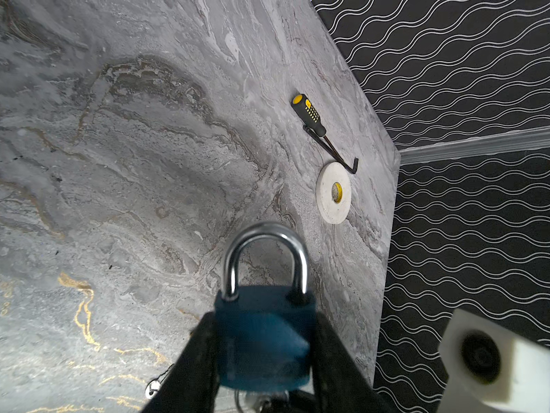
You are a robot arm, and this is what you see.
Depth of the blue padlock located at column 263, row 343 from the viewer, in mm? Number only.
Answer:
83
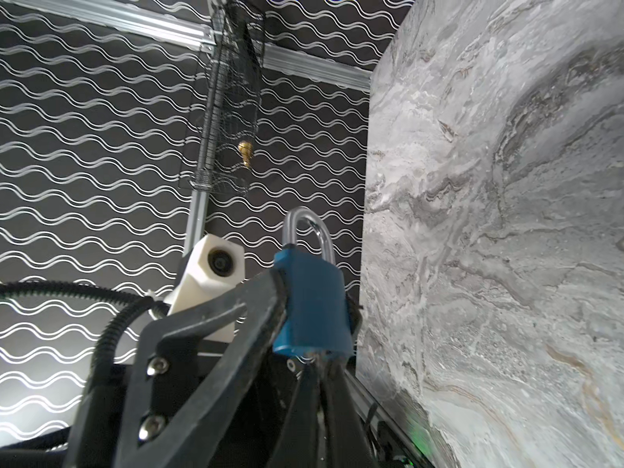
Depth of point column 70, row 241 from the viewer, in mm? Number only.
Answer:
556
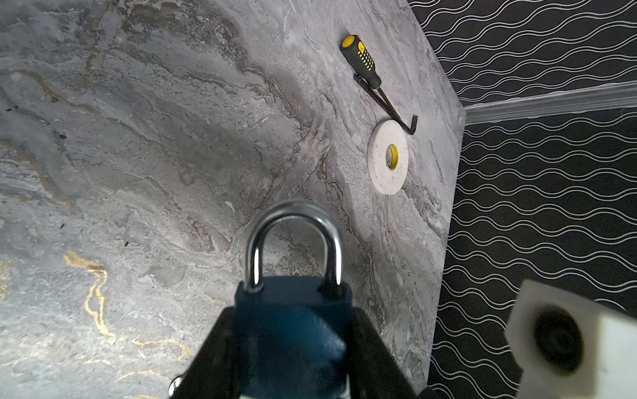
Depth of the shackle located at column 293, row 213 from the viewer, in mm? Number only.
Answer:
83
